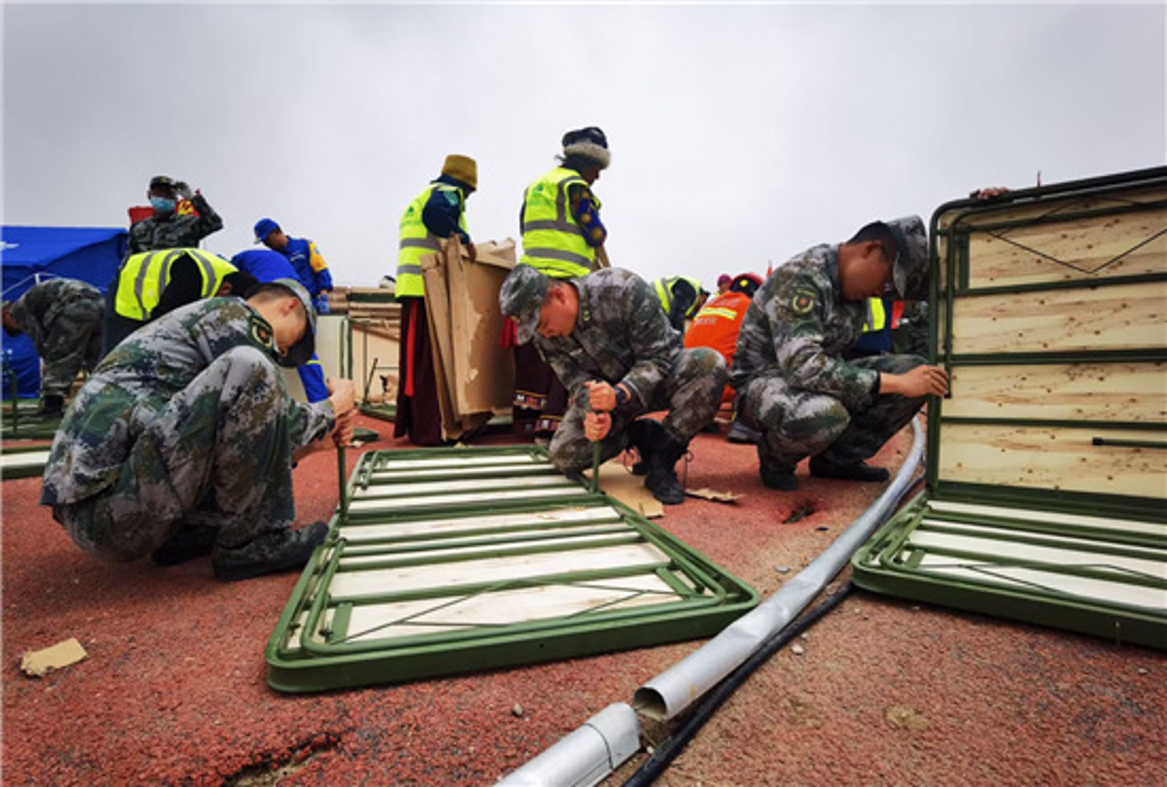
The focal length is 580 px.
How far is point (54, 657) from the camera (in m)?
1.354
